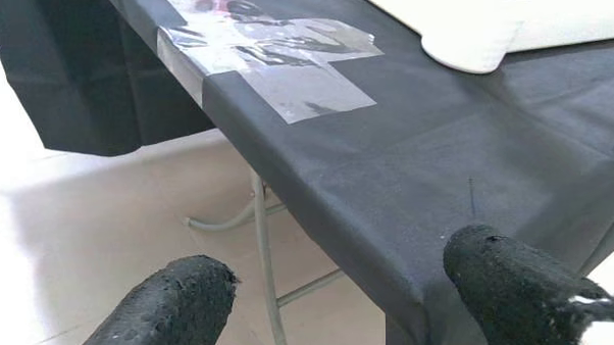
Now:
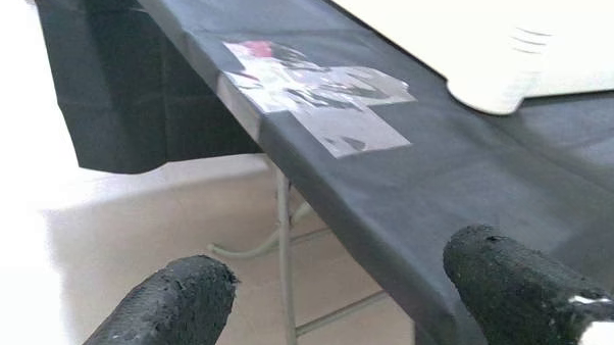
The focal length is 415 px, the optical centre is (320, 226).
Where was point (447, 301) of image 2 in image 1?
[415, 287]
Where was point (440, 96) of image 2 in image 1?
[410, 49]
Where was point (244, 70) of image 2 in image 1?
[186, 26]
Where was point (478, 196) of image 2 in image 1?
[451, 161]
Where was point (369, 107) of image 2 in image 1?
[330, 64]
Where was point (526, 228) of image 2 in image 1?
[504, 194]
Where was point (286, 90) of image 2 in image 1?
[234, 47]
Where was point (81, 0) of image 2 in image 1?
out of view
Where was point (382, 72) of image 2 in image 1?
[346, 24]
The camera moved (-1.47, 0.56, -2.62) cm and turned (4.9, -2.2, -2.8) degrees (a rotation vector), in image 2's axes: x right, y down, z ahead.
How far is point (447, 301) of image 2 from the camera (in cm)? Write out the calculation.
Same point in image 1: (415, 287)
Lens distortion: small
With the camera's turn undone = (415, 287) rotated by (-4.9, 2.2, 2.8) degrees = (430, 330)
Parallax in y = 330 - 301 = 29 px
Pixels from centre = 330 - 226 = 104 px
Depth = (focal length * move down - pixels from centre * move ahead) / parallax = (415 * 0.56 - 104 * (-2.62)) / 29 = (232.4 - (-272.48)) / 29 = 504.88 / 29 = 17.4 cm
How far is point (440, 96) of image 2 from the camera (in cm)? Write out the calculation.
Same point in image 1: (410, 49)
Lens distortion: small
With the camera's turn undone = (410, 49) rotated by (-4.9, 2.2, 2.8) degrees = (431, 93)
Parallax in x = 431 - 440 = -9 px, too small to triangulate
Depth ≈ 35.1 cm
